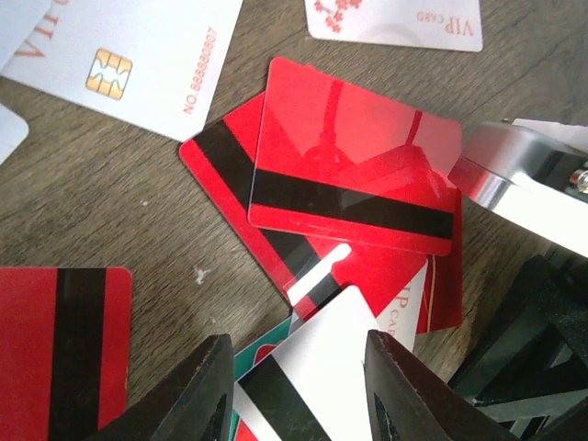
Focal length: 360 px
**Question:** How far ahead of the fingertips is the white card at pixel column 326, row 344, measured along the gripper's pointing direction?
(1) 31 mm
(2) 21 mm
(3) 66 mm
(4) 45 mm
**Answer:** (2) 21 mm

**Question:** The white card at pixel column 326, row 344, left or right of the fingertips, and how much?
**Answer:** 9 mm to the right

